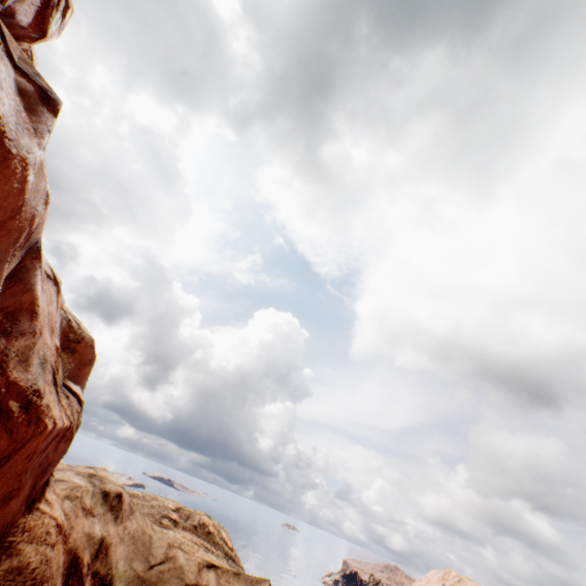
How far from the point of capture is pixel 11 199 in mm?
3497

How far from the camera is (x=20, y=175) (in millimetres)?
3484

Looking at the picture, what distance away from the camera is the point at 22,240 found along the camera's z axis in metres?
4.22

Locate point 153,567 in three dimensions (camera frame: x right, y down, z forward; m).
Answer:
(-3.42, 6.79, 7.86)

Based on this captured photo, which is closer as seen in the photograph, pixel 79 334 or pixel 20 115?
pixel 20 115

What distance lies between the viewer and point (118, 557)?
25.3ft

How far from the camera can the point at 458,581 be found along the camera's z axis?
52.2 m

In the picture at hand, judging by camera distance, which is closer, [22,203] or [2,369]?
[22,203]

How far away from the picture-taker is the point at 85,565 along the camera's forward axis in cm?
631

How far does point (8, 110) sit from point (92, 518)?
8.41m

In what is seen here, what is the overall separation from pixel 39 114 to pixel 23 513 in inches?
228

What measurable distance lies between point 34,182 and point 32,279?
1801mm

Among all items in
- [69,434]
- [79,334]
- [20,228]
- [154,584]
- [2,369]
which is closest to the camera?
[20,228]

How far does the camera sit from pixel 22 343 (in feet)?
16.0

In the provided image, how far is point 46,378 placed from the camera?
5740 millimetres

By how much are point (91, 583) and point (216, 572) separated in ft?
10.7

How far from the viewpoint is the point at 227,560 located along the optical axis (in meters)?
11.0

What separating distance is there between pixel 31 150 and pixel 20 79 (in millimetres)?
697

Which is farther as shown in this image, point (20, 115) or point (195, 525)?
point (195, 525)

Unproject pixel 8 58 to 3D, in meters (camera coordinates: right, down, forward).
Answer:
(-2.90, -2.38, 3.56)

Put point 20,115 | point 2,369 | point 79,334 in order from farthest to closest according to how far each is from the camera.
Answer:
point 79,334
point 2,369
point 20,115

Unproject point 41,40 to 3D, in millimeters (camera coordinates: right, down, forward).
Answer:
(-4467, -4466, 6216)

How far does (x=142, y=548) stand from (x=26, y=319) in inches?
281
